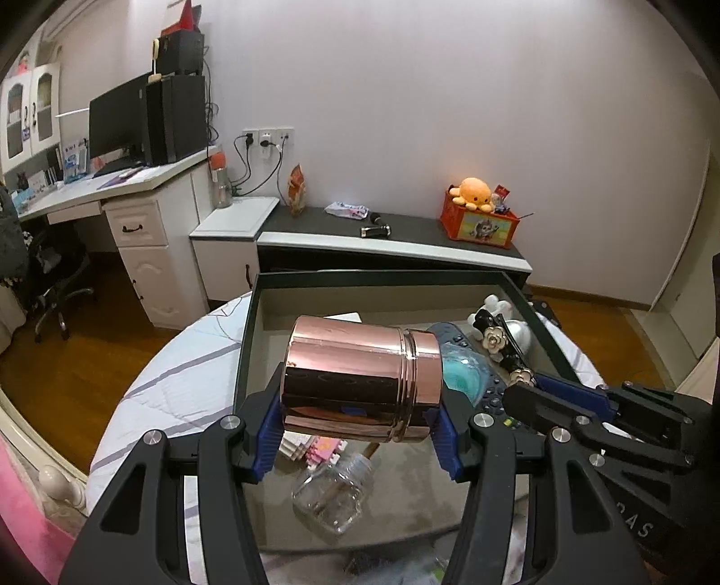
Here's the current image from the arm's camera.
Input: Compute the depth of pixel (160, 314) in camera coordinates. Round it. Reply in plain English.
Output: The camera sees pixel (160, 314) at a depth of 107 cm.
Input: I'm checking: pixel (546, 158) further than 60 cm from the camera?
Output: yes
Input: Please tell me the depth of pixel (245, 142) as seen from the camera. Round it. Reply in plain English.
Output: The estimated depth of pixel (245, 142) from the camera is 108 cm.
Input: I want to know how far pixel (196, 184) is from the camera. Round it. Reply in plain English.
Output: Pixel (196, 184) has a depth from the camera of 97 cm.
